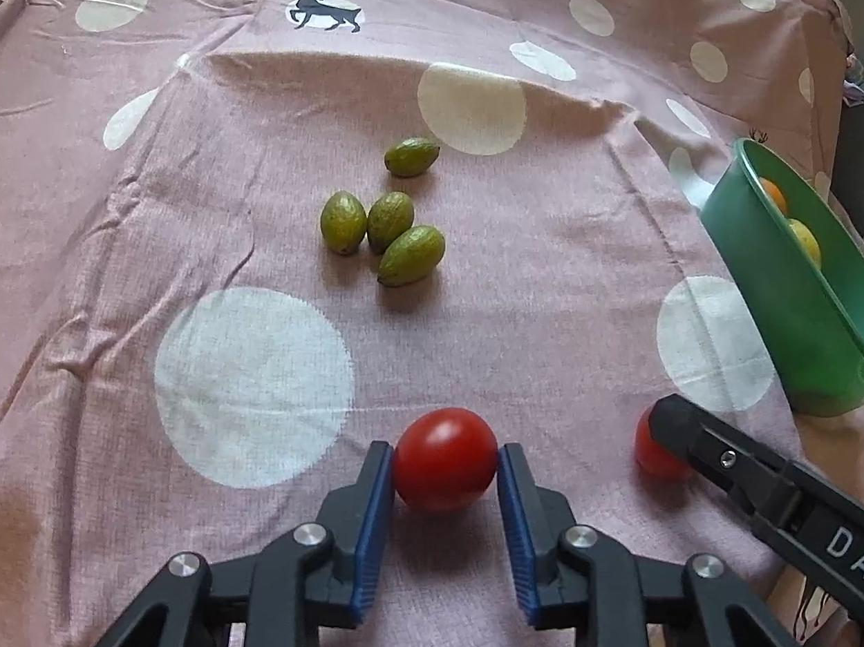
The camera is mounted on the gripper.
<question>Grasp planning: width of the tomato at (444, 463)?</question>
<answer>2.8 centimetres</answer>
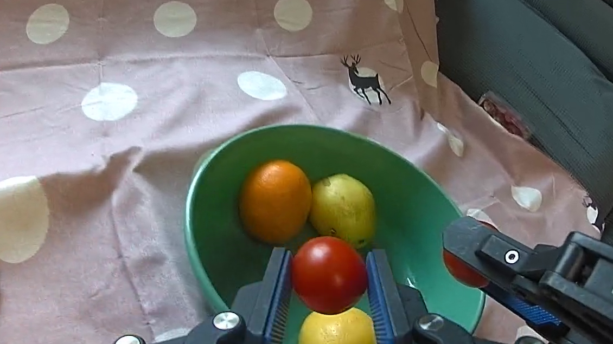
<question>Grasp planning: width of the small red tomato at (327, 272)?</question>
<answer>2.8 centimetres</answer>
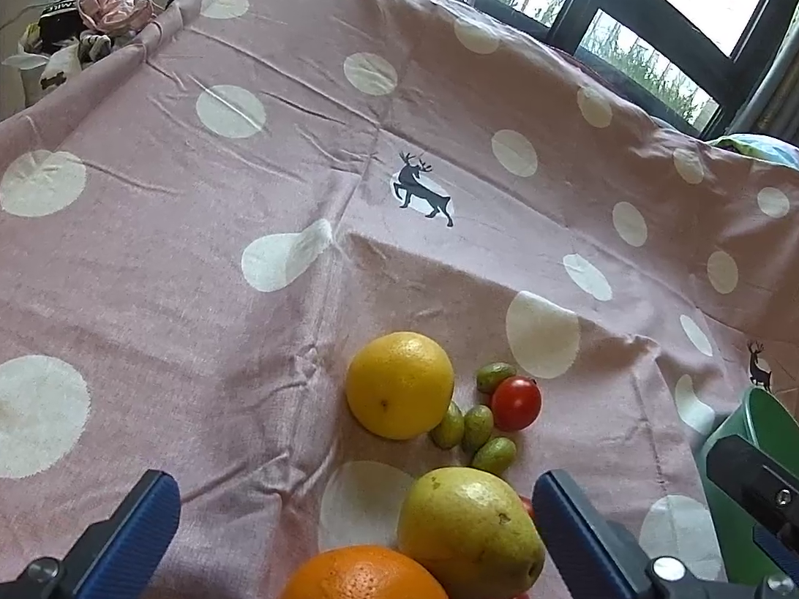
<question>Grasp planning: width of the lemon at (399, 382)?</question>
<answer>5.2 centimetres</answer>
